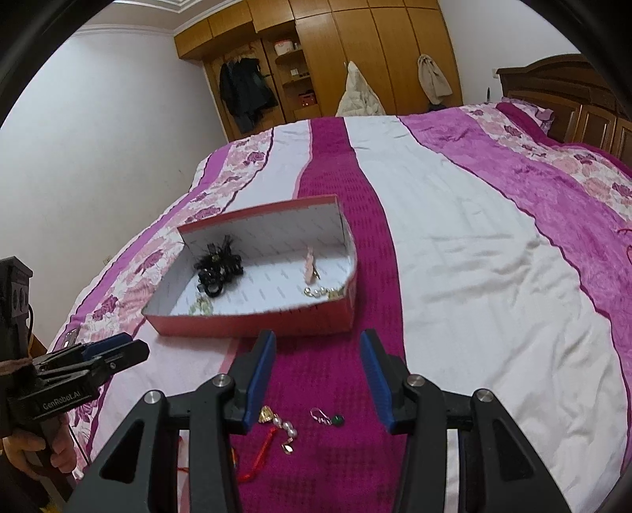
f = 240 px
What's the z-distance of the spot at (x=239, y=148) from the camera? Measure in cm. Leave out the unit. 113.7
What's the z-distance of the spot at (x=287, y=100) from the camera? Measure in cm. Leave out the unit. 243.0
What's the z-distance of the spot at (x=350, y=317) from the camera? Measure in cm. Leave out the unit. 23.6
